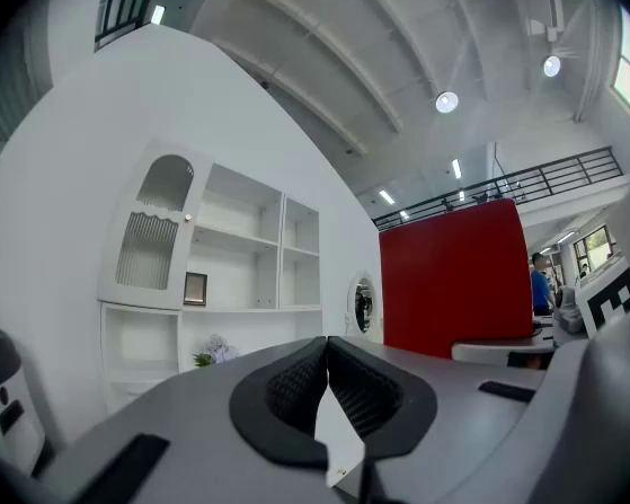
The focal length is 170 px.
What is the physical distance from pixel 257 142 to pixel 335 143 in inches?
159.30

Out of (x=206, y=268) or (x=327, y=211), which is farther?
(x=327, y=211)

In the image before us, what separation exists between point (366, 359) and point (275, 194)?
3.187 feet

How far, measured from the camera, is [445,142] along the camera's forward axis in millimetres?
3688

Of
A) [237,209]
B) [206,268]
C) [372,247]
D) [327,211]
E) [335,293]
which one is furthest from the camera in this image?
[372,247]

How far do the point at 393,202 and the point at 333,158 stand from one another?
2.51m

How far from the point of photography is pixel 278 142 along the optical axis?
1.34 m

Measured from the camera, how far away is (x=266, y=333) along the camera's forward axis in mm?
915

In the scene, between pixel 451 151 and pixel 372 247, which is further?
pixel 451 151

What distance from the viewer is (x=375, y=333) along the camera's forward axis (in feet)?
5.40

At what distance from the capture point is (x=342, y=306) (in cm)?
144.0

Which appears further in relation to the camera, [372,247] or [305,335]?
[372,247]

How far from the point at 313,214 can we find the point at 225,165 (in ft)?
2.02

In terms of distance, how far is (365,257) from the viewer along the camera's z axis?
75.26 inches

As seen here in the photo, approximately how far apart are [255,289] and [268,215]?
1.432 feet

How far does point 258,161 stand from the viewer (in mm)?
1141

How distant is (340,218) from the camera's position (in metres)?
1.74

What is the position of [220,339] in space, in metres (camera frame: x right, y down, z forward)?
(-0.402, 0.368, 0.620)

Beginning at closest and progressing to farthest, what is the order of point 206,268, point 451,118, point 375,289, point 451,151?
point 206,268 → point 375,289 → point 451,118 → point 451,151

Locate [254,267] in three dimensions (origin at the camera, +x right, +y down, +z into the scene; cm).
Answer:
(-35.7, 9.1, 96.8)

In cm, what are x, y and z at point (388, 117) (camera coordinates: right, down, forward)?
(186.3, -352.0, 356.0)

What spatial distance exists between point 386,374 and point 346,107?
495.3 centimetres

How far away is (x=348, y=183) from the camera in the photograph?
5.17 m
